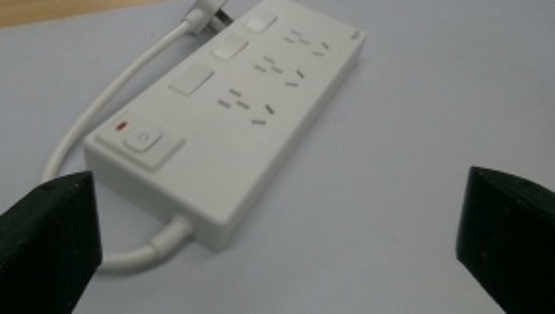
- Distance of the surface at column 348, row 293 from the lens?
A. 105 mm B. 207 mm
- B
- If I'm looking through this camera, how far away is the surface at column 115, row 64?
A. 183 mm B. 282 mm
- B
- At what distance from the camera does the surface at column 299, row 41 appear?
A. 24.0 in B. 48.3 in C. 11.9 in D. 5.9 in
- C
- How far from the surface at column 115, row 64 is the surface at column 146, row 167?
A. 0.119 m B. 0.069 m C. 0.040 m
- A
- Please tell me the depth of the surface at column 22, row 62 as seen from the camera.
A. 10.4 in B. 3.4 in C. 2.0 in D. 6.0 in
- A
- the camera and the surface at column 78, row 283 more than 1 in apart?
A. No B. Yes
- B
